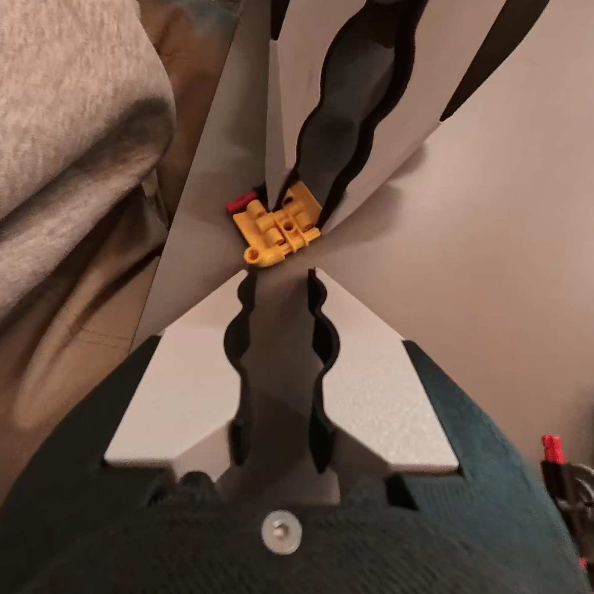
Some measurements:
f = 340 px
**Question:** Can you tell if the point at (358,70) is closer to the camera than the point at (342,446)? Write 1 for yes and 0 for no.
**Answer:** 0

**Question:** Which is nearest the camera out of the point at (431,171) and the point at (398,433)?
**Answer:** the point at (398,433)

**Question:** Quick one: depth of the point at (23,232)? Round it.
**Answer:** approx. 5 inches

